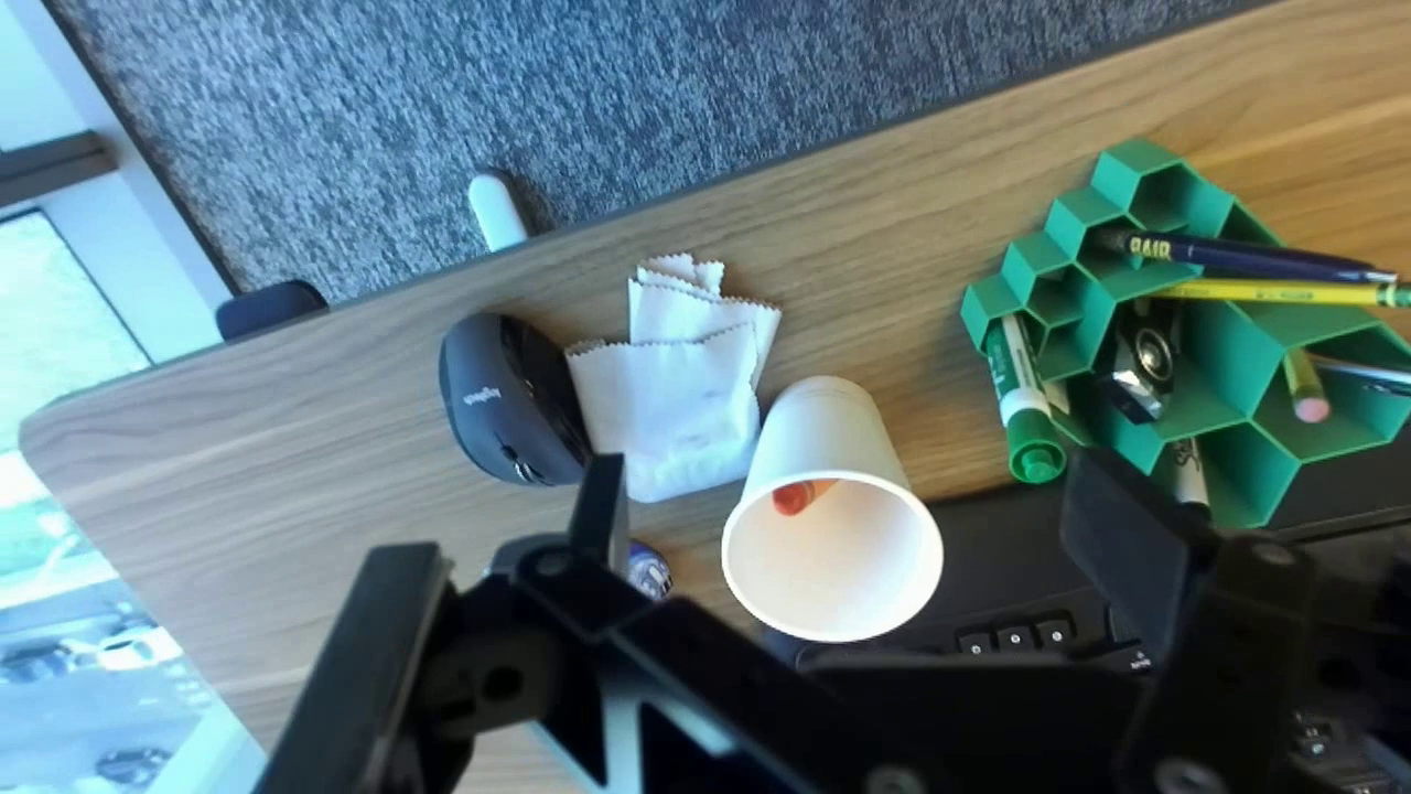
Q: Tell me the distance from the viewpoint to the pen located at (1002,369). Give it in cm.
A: 32.5 cm, roughly.
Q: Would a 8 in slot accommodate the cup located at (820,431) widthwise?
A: Yep
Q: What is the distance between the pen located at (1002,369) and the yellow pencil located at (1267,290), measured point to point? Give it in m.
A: Estimated: 0.091 m.
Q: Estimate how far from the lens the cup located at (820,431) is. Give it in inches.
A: Close to 13.6 in.
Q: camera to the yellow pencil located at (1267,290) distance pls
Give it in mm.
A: 277 mm from the camera.
